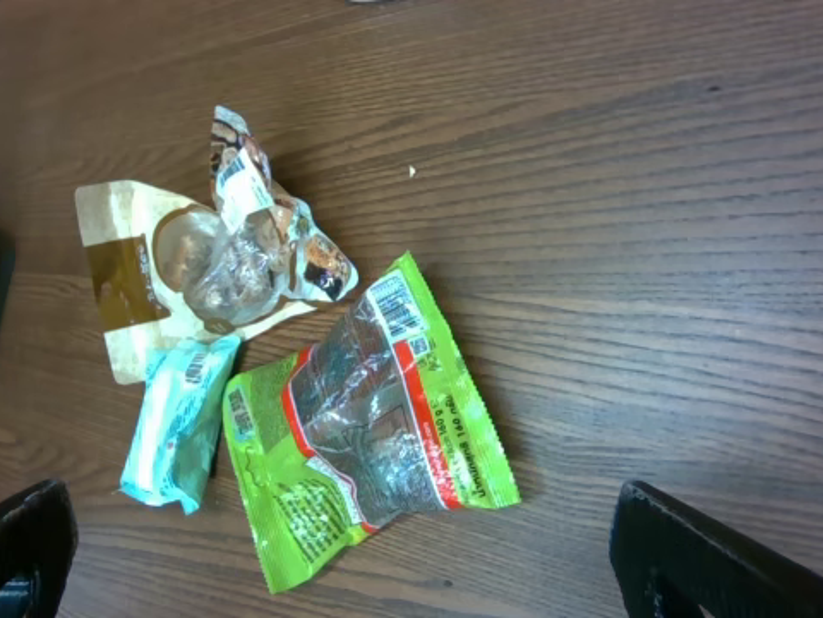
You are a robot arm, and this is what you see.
Q1. After a horizontal mirror of the image, is the pale green packet @ (170, 454) found to the left or right of the white label @ (388, 292)?
A1. right

Q2. To fix the centring error on the pale green packet @ (170, 454), should the camera be rotated left or right?
A2. left

